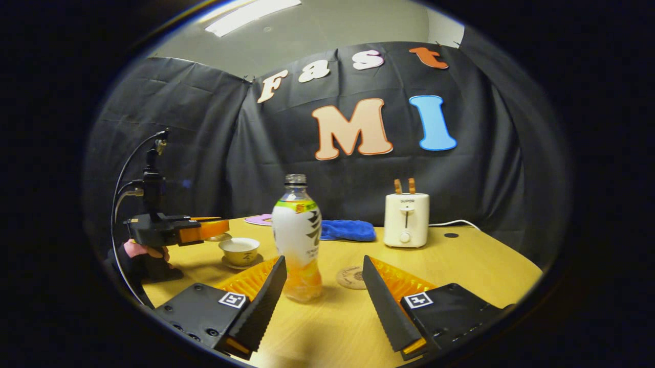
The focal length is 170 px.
(1) What's farther from the viewpoint: the point at [322, 66] or the point at [402, 283]?
Solution: The point at [322, 66]
(2) How far is the point at [394, 278] from where the picture was taken (metres)? Round it.
Solution: About 0.10 m
(3) How much distance separates the camera from the point at [293, 276] (metres)? Round it.
Solution: About 0.20 m
(4) Can you tell how far the point at [349, 158] is from the camera (metres)? Round it.
Solution: About 0.81 m
